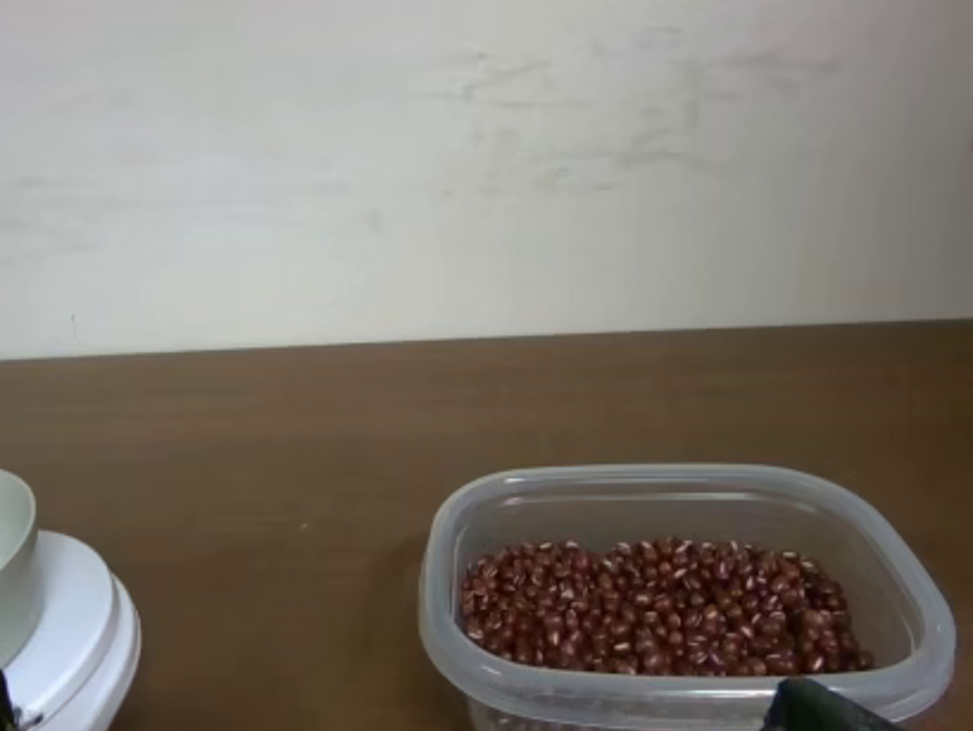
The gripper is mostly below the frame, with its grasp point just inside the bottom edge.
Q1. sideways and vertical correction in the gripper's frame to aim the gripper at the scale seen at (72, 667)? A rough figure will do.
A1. left 12 cm, down 13 cm

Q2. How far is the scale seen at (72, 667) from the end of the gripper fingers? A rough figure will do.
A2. approx 24 cm

